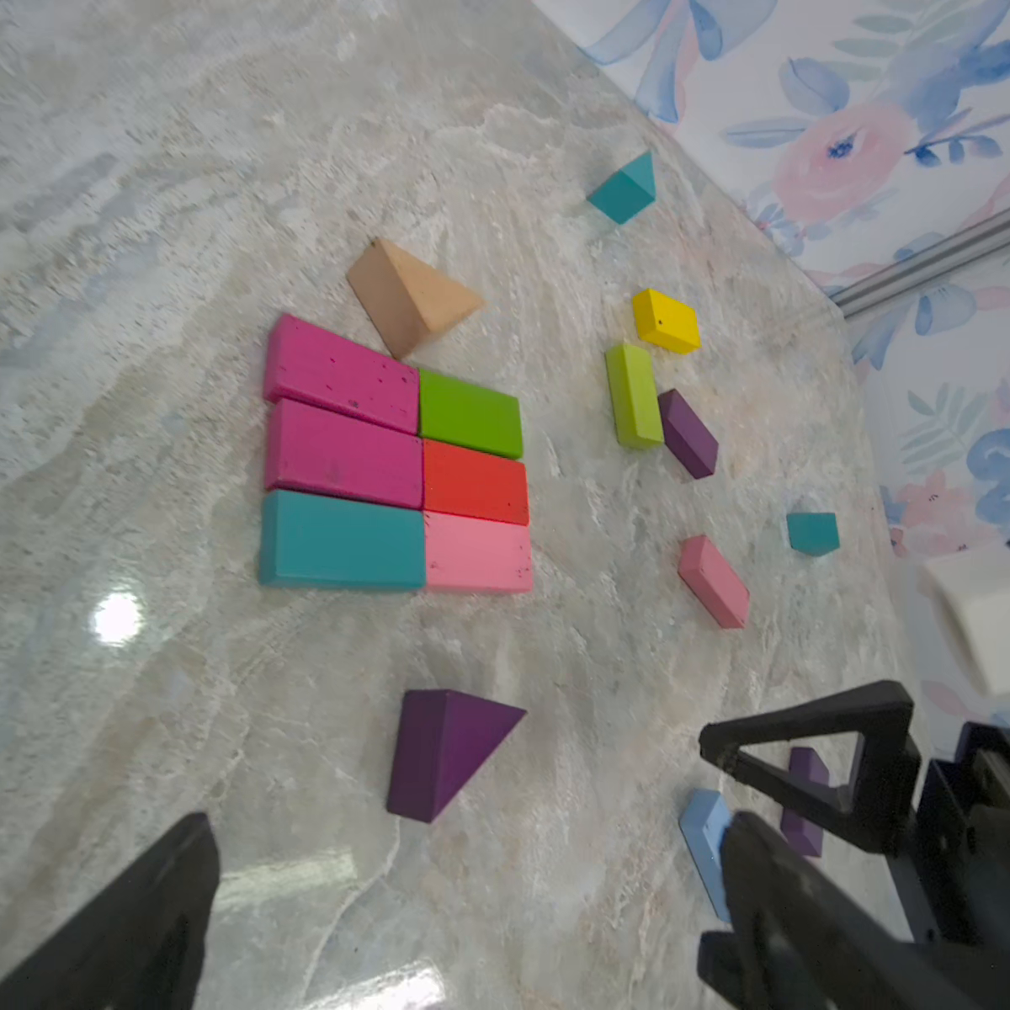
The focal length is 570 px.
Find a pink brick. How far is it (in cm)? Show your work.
Pixel: (325, 369)
Opposite edges: (268, 355), (418, 390)
Span in pixels = √((418 - 268)² + (390 - 355)²) = 154 px
True span ≈ 6.2 cm
Depth = focal length · true span / span in pixels = 570 · 6.2 / 154 = 22.9 cm
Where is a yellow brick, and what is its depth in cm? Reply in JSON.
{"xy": [667, 321], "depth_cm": 39.8}
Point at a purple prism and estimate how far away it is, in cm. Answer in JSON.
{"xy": [454, 727], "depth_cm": 20.1}
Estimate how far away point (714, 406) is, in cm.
45.1
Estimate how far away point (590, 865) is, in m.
0.267
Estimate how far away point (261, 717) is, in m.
0.188
